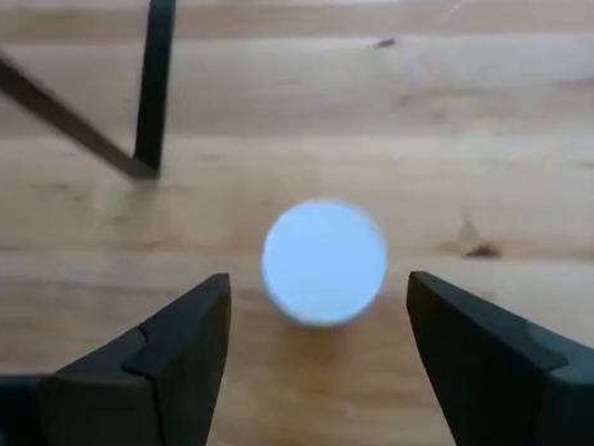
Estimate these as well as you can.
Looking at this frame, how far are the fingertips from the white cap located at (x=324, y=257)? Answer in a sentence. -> The white cap located at (x=324, y=257) sits 2.5 cm from the gripper's fingertips.
